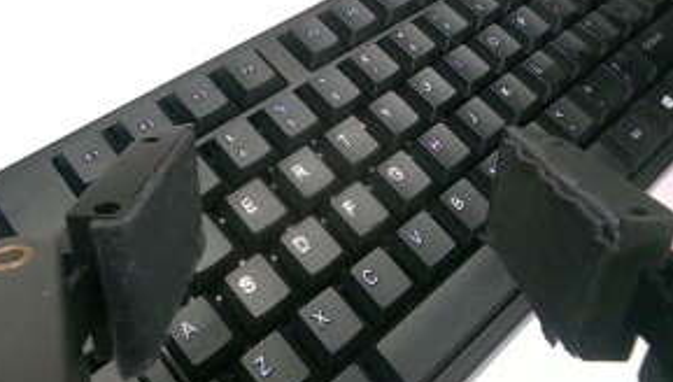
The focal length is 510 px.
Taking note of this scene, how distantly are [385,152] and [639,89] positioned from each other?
10.7 cm

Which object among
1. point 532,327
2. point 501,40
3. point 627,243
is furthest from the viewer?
point 501,40

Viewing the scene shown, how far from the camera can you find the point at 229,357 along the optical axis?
12.7 cm

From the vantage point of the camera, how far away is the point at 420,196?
156 millimetres

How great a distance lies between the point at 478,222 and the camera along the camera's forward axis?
0.507 ft

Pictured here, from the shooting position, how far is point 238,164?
14.8 centimetres

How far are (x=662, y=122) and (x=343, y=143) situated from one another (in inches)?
4.74

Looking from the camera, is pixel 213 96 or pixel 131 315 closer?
pixel 131 315

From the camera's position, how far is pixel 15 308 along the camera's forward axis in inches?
2.45

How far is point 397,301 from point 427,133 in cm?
5.7

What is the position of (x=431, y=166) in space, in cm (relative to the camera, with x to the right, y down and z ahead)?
(3.0, -0.8, 16.3)

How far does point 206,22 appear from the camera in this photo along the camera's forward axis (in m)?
0.204

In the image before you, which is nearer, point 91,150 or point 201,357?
point 201,357

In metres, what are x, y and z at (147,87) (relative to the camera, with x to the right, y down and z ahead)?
(-0.069, -0.038, 0.183)

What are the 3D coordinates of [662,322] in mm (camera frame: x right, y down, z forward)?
(45, 18, 70)

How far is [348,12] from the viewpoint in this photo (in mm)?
186

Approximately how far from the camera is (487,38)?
0.192 meters

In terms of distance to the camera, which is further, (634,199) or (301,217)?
(301,217)

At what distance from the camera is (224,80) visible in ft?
0.545

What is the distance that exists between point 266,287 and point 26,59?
5.10 inches

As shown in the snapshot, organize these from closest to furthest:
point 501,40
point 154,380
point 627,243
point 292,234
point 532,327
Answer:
point 627,243 → point 154,380 → point 292,234 → point 532,327 → point 501,40

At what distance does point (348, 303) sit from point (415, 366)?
2.4 cm

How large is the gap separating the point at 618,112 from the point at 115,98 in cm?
18.4
